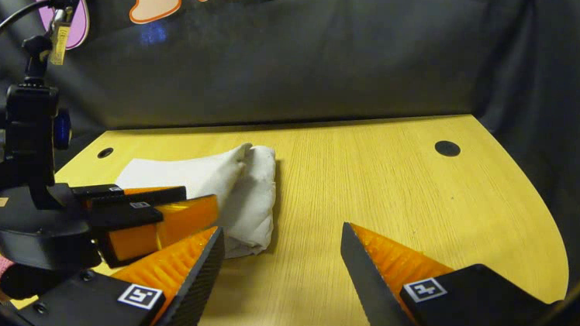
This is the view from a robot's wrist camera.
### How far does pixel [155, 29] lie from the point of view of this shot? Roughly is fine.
39cm

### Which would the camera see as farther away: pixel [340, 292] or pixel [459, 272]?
Pixel [340, 292]

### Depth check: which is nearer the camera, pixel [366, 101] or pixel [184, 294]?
Pixel [184, 294]

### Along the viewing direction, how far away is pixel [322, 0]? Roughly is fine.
35cm

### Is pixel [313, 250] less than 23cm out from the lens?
No

